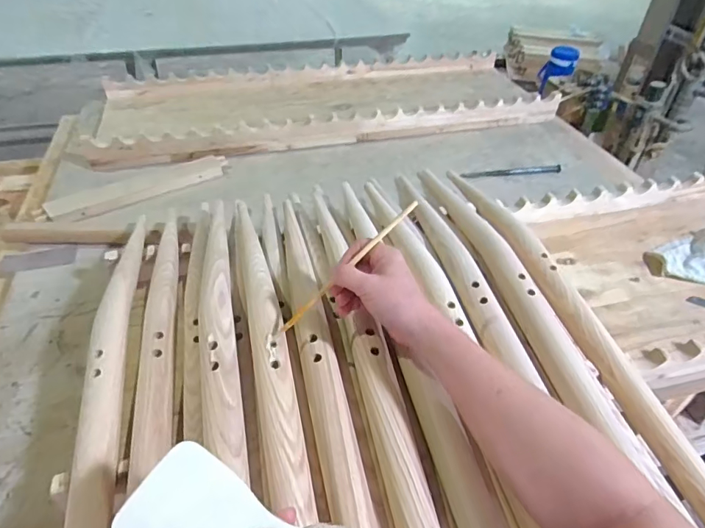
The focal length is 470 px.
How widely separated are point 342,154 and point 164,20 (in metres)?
1.762

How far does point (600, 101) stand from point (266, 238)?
5.014 ft

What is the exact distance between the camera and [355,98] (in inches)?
48.12

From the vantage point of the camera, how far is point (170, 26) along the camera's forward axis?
7.283 feet

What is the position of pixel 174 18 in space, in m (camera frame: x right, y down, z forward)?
(-0.857, -1.184, 2.278)

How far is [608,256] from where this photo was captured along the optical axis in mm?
745

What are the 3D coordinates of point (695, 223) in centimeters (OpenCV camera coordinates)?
(57.6, -6.9, 79.4)

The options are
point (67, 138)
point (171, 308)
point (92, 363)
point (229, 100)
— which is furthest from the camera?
point (229, 100)

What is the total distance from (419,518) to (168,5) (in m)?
2.702

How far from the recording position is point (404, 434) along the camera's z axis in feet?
1.399

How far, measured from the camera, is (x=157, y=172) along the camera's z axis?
950 millimetres

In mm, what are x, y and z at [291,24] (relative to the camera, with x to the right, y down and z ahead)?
(-273, -1077, 2124)

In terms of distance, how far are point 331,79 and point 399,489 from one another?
1131 mm

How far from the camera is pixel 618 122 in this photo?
1.772 metres

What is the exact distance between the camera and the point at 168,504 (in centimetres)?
32.7

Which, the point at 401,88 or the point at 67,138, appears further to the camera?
the point at 401,88

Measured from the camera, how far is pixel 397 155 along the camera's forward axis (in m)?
1.029

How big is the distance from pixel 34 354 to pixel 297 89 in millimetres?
898

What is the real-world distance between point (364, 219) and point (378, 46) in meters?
1.775

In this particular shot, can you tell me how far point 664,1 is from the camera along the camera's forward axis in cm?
155.0

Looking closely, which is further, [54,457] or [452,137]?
[452,137]

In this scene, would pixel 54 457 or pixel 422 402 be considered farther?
pixel 54 457

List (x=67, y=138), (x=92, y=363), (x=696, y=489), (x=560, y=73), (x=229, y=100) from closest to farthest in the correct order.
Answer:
(x=696, y=489) < (x=92, y=363) < (x=67, y=138) < (x=229, y=100) < (x=560, y=73)
